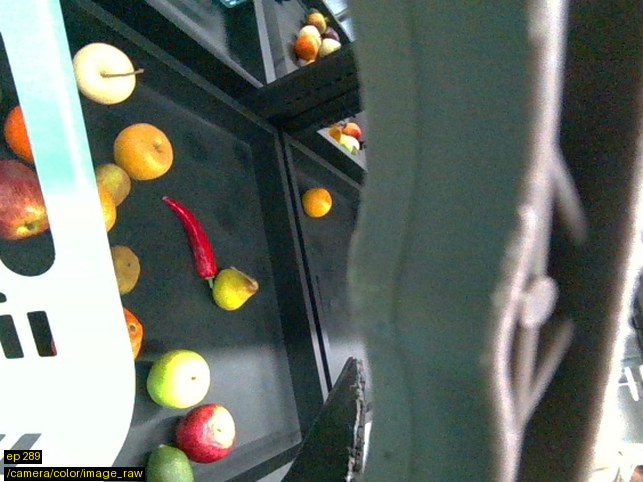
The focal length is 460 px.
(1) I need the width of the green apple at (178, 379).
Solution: 8.1 centimetres
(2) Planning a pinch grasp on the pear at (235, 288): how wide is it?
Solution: 7.2 centimetres
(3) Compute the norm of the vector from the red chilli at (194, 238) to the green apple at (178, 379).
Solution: 25.4 centimetres
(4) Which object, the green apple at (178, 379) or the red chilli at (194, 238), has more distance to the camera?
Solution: The red chilli
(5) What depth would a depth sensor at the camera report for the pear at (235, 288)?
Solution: 76.3 centimetres
